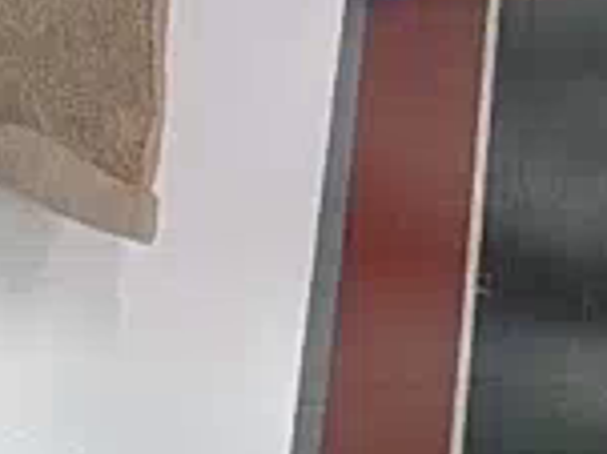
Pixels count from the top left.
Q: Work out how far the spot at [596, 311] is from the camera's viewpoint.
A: 4.491 meters or so.
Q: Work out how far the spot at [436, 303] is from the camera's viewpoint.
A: 2.656 meters or so.
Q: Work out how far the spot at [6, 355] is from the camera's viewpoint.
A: 0.262 meters or so.
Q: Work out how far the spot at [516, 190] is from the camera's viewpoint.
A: 3.297 meters or so.
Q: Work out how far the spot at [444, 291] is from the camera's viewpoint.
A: 2.695 meters or so.
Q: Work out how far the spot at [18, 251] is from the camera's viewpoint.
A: 0.263 meters or so.
